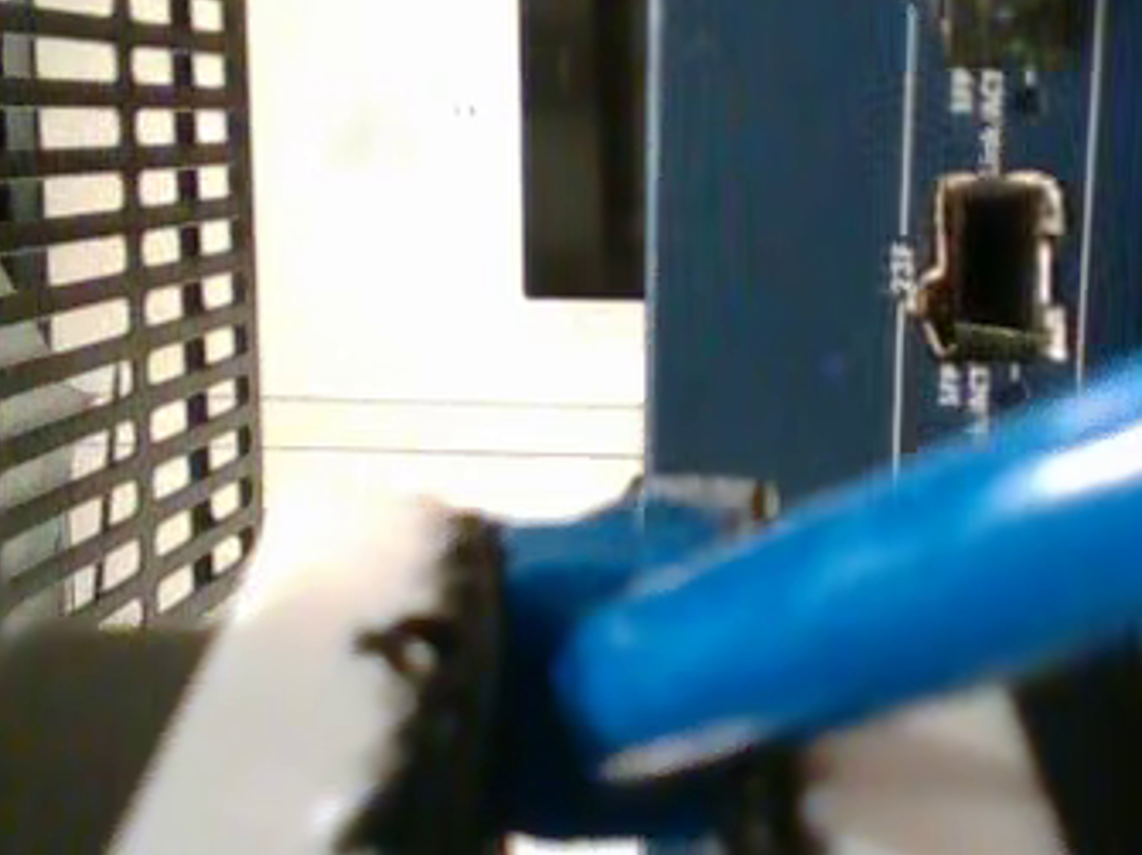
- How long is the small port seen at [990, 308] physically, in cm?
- around 1.6 cm
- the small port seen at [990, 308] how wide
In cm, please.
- around 1.1 cm
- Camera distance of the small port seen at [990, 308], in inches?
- around 7.2 in
